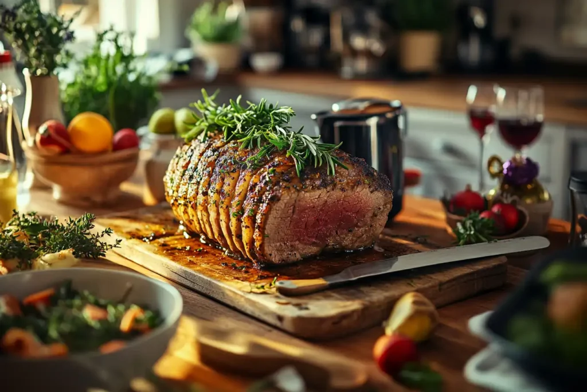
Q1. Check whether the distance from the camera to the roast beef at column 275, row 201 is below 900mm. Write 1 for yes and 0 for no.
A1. 0

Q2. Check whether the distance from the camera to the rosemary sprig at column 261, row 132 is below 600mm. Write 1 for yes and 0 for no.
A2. 0

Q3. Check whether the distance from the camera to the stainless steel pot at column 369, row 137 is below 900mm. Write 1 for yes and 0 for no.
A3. 0

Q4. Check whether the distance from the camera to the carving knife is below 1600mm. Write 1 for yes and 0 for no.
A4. 1

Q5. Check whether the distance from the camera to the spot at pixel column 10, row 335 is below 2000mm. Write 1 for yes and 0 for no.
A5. 1

